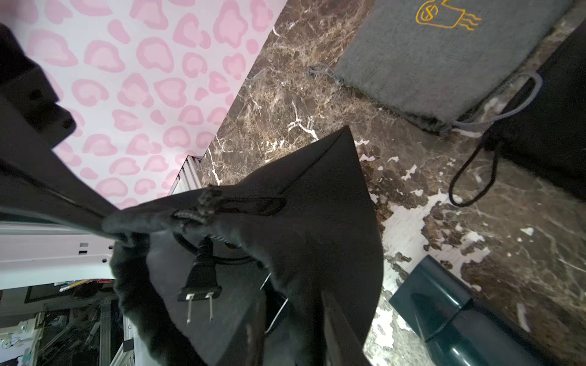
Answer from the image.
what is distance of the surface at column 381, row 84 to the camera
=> 267 mm.
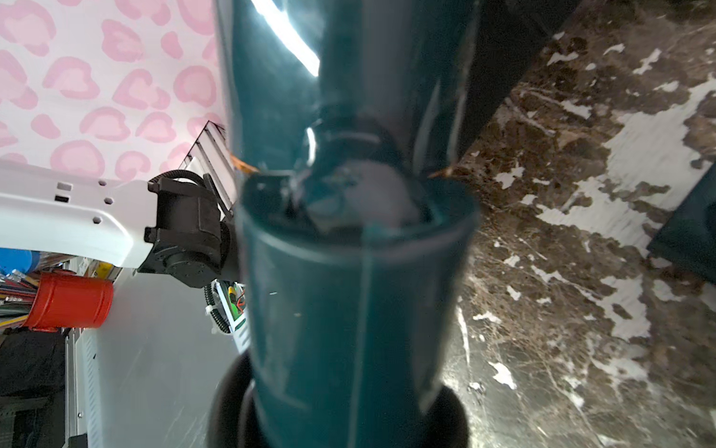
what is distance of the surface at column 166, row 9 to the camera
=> 456 mm.
